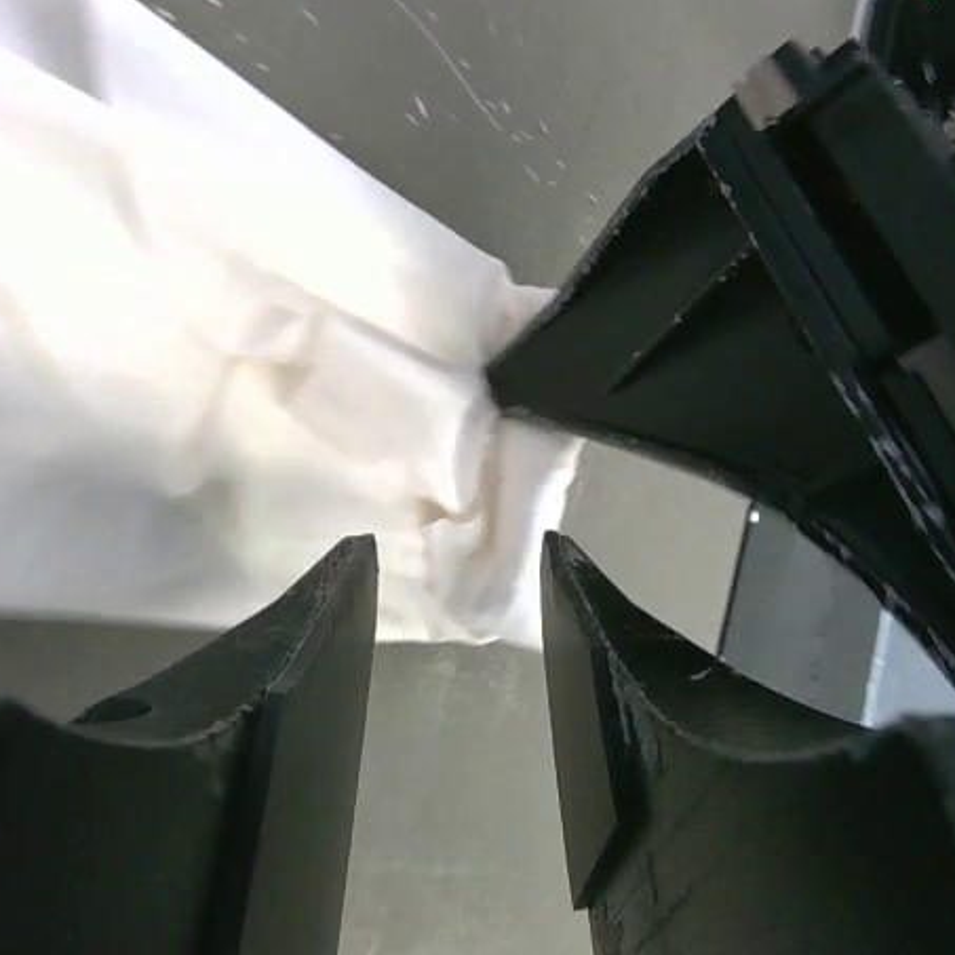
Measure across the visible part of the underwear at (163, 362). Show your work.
True span ≈ 10.8 cm
Edges: (147, 618), (184, 38)
Span in pixels = √((184 - 147)² + (618 - 38)²) = 581 px
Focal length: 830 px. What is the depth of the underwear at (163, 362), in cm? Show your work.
Distance = focal length × true span / span in pixels = 830 × 10.8 / 581 = 15.4 cm
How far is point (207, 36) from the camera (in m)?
0.154
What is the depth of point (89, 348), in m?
0.143
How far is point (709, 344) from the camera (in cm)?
15.1
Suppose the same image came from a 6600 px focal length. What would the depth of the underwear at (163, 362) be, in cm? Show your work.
Distance = focal length × true span / span in pixels = 6600 × 10.8 / 581 = 122.7 cm
